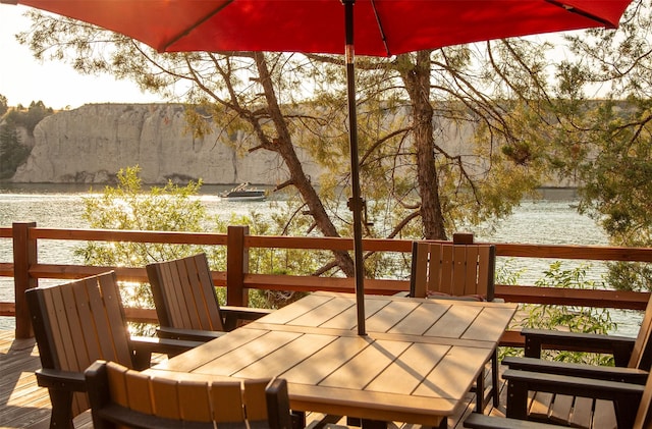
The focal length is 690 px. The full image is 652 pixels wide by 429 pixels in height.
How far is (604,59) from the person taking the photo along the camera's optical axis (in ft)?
27.8

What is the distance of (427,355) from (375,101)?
8.39 metres

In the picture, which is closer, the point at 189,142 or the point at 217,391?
the point at 217,391

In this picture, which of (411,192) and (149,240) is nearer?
(149,240)

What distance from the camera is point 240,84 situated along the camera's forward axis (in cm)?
1108

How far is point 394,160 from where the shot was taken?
11.2 m

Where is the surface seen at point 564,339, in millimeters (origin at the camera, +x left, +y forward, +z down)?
(-1038, 2996, 545)

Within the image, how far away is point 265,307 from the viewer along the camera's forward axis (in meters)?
12.0

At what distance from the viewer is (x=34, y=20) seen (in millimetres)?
10367

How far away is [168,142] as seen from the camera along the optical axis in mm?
40062

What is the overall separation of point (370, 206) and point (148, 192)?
992 centimetres

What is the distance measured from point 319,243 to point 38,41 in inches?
289

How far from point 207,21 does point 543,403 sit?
222 cm

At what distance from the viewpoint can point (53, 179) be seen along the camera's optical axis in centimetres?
4197

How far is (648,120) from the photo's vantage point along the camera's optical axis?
848cm

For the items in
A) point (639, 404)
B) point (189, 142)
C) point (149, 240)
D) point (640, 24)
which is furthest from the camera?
point (189, 142)

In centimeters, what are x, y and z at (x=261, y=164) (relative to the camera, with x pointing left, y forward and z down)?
(317, 3381, -245)

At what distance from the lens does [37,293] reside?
2.40 meters

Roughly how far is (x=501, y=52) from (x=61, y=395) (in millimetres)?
8453

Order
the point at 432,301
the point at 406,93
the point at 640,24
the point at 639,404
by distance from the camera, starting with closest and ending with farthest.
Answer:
the point at 639,404
the point at 432,301
the point at 640,24
the point at 406,93

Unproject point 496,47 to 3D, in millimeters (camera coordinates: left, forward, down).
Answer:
(-2383, 9625, -2333)

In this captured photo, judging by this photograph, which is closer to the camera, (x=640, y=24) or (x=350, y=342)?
(x=350, y=342)

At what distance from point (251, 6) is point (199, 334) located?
1.49m
